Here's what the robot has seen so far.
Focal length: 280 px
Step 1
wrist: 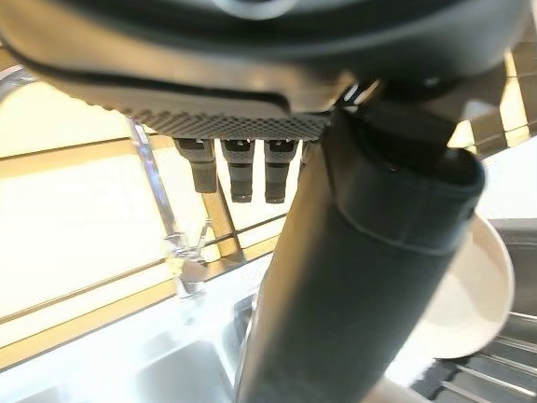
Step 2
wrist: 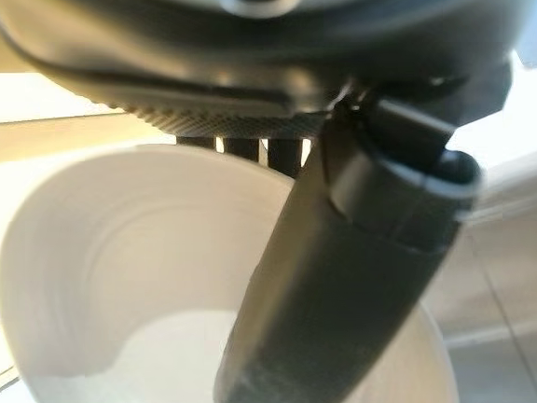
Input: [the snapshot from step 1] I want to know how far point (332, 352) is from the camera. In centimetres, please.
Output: 6.6 centimetres
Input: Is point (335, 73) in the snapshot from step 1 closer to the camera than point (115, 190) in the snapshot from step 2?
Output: yep
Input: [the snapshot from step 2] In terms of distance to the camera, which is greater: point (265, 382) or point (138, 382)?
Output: point (138, 382)
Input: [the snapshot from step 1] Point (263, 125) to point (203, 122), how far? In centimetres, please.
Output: 1.6 centimetres
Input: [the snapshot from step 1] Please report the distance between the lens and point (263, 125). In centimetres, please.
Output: 7.8 centimetres
